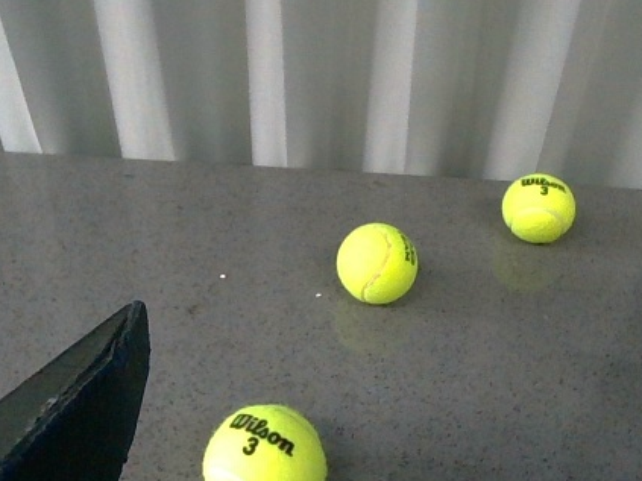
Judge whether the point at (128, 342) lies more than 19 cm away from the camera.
No
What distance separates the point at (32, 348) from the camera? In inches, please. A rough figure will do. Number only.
18
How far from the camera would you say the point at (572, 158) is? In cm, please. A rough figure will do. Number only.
71
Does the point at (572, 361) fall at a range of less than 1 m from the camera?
Yes
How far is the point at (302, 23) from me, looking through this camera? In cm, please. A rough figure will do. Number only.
61
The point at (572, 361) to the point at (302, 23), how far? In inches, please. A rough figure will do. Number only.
16
